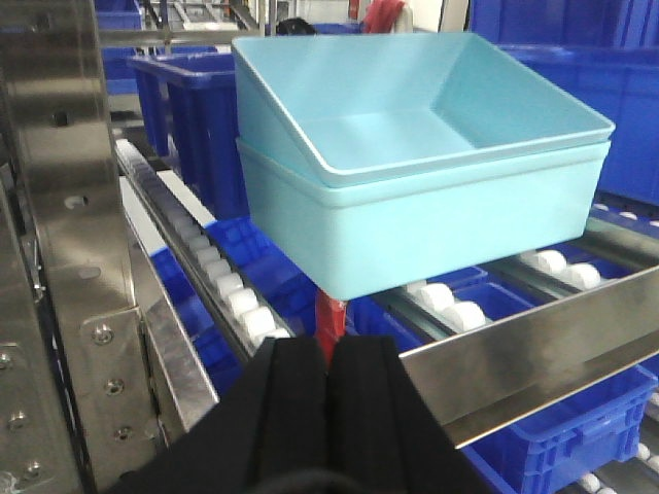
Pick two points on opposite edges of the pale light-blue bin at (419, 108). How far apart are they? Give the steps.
Physical size ≈ 33.0 cm
Endpoints: (237, 114), (583, 104)
Apparent size = sqrt((583 - 237)^2 + (114 - 104)^2) = 346 px
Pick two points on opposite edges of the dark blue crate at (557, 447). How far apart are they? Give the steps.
Physical size ≈ 27.7 cm
Endpoints: (498, 475), (645, 406)
Apparent size = sqrt((645 - 498)^2 + (475 - 406)^2) = 162 px
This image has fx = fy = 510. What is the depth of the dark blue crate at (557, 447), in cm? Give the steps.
Distance from the camera = focal length * physical size / apparent size = 510 * 27.7 / 162 = 87.2 cm
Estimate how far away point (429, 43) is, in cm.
59.2
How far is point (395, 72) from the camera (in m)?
0.596
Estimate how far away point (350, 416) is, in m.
0.087
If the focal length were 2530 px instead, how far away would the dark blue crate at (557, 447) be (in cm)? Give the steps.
Distance from the camera = focal length * physical size / apparent size = 2530 * 27.7 / 162 = 432.6 cm
